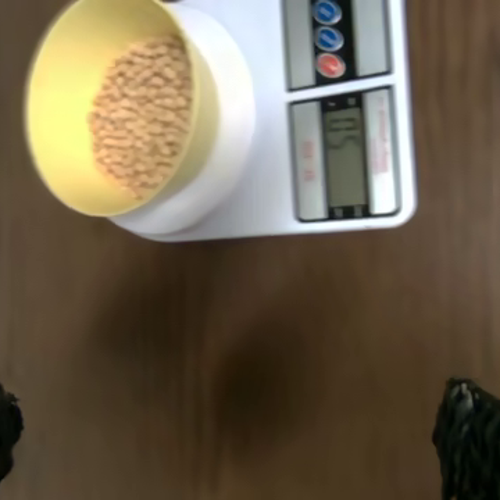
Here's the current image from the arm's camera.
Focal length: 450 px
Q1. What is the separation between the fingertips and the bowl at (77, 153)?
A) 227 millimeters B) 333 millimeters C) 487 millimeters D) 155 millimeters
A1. A

